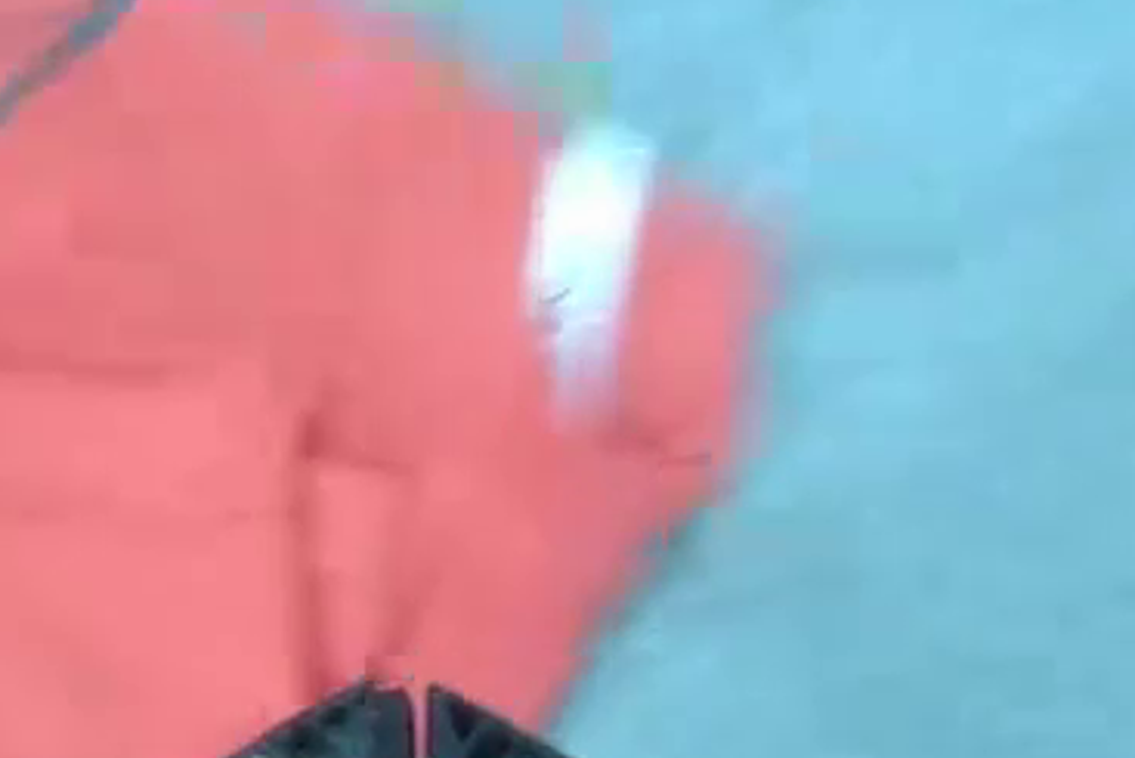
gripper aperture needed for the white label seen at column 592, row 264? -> I'd put it at 1.8 cm.
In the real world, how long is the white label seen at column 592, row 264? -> It's about 4.2 cm long.
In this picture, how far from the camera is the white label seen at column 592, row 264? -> 23.1 cm.
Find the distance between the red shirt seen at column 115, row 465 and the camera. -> I'd estimate 21.6 cm.
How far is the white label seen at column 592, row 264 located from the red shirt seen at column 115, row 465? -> approx 8.3 cm
